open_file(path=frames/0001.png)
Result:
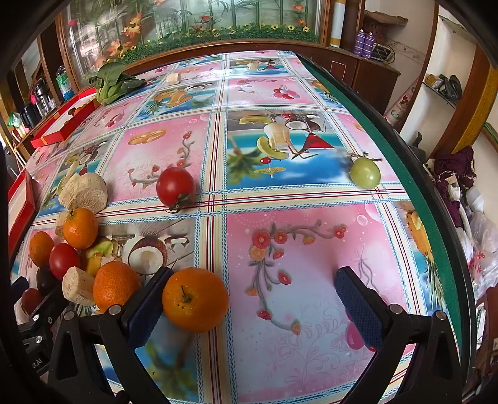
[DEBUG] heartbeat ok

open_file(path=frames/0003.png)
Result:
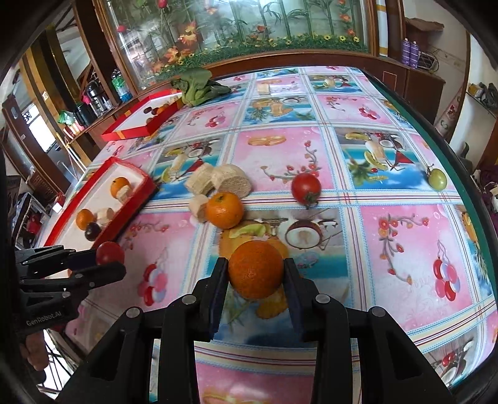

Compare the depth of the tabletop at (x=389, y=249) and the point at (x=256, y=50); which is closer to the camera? the tabletop at (x=389, y=249)
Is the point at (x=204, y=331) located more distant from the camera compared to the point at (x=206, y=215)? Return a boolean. false
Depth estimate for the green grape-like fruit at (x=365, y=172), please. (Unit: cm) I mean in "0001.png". 14.0 centimetres
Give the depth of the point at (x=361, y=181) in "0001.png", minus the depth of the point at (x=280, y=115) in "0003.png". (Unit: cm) -15.3 centimetres
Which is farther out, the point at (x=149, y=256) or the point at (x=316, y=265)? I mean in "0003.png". the point at (x=149, y=256)
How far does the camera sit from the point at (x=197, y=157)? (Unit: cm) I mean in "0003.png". 27.0 centimetres
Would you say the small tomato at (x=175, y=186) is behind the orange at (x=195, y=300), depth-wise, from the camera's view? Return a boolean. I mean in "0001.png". true
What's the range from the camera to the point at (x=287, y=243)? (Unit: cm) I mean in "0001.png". 12.3 centimetres
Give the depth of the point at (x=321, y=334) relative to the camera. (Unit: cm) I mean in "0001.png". 9.0 centimetres
